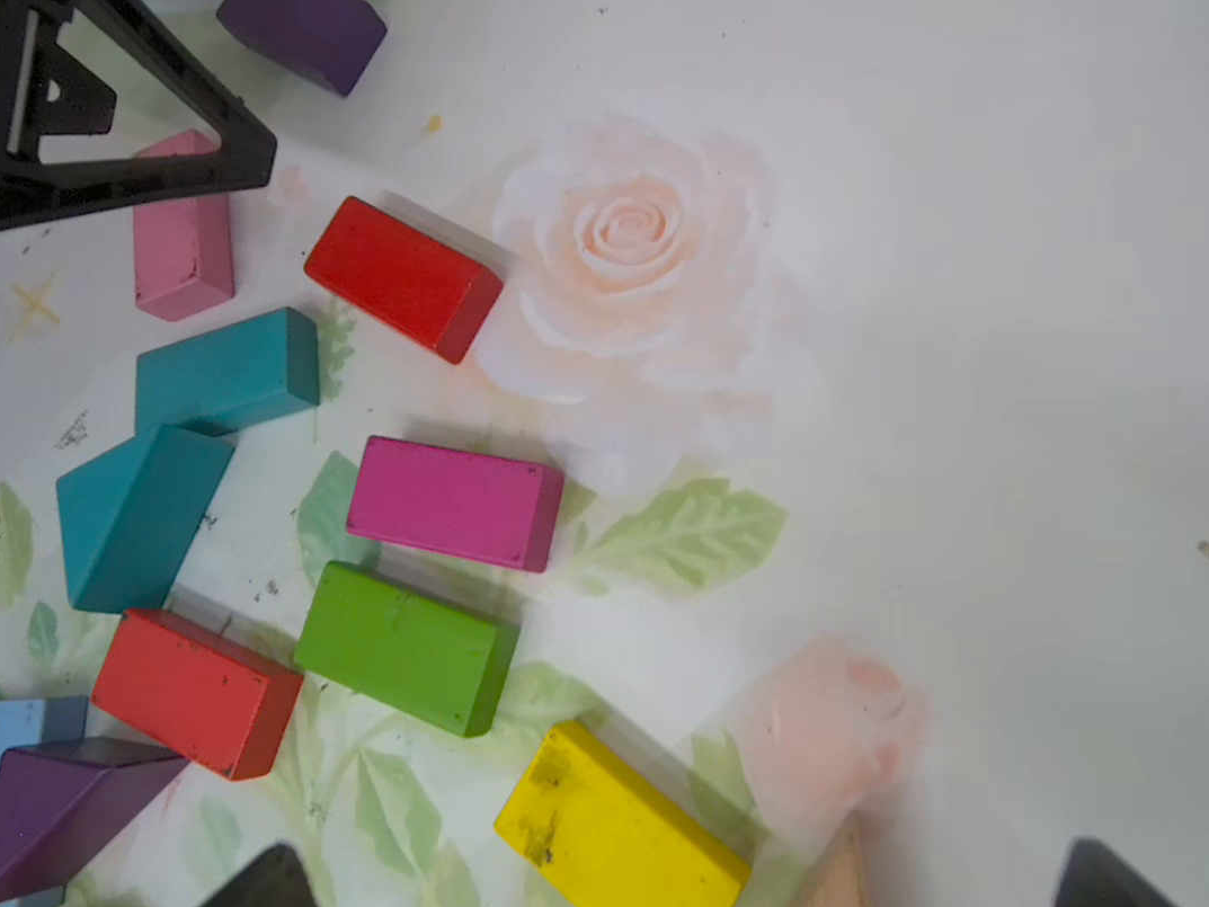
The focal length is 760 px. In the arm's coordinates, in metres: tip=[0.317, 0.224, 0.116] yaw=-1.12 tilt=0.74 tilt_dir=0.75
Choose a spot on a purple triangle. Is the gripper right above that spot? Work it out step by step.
Purple triangle: at (64, 814)
Where the gripper would land: (790, 754)
Offset right in the image ≈ -0.203 m
Offset up in the image ≈ -0.020 m
Image right, in the arm's axes = (cos(yaw), sin(yaw)) = (cos(-1.12), sin(-1.12)) = (0.436, -0.900)
Image up, in the arm's axes = (-sin(yaw), cos(yaw)) = (0.900, 0.436)
Move = offset right · image right + offset up · image up = -0.203 · (0.436, -0.900) + (-0.020) · (0.900, 0.436) = (-0.107, 0.174) m
Target = tip + move = (0.317, 0.224) + (-0.107, 0.174) = (0.210, 0.398) m
Length of the move = √((-0.107)² + 0.174²) = 0.204 m
Lined up (within 0.02 m)? 0.204 ≥ 0.02, so no
